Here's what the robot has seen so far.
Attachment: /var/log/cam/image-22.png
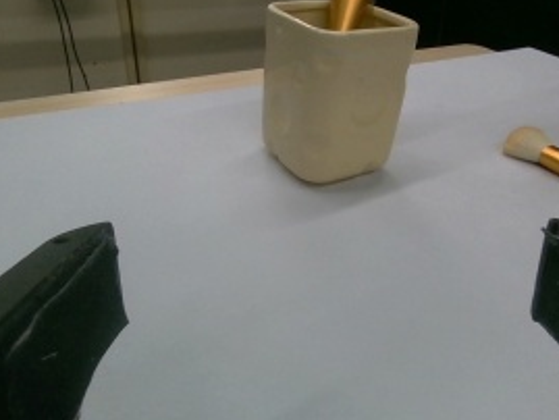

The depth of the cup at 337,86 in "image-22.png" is 27.5 cm.
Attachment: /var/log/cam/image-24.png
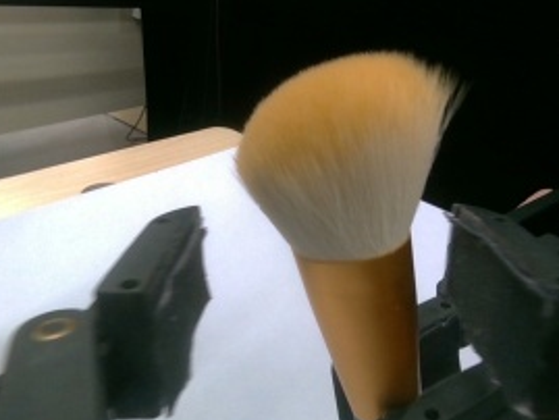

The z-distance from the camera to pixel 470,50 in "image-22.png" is 71.4 cm.
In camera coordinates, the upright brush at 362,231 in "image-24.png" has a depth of 7.5 cm.
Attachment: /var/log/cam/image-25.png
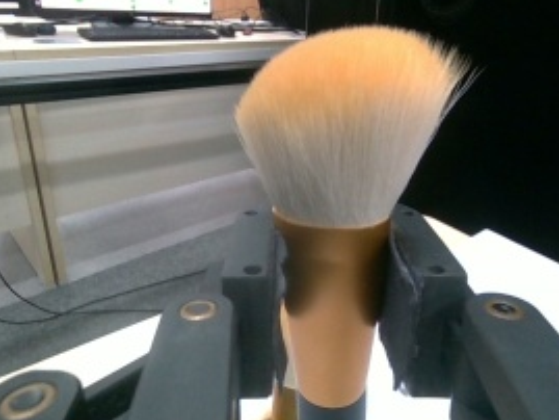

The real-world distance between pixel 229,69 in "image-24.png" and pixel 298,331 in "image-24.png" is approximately 122.2 cm.
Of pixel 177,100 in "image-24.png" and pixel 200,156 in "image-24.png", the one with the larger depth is pixel 177,100 in "image-24.png".
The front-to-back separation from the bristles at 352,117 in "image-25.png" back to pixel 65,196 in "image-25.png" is 127.4 cm.
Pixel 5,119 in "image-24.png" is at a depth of 141.3 cm.
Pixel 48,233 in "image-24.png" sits 36.0 cm from the camera.
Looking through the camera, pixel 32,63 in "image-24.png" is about 140.7 cm away.
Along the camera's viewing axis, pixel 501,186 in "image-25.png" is 120.8 cm out.
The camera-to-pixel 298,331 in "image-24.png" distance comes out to 31.2 cm.
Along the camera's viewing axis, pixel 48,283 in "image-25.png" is 142.8 cm out.
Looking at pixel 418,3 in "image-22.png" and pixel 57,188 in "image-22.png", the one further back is pixel 418,3 in "image-22.png".
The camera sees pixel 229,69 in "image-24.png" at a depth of 140.5 cm.
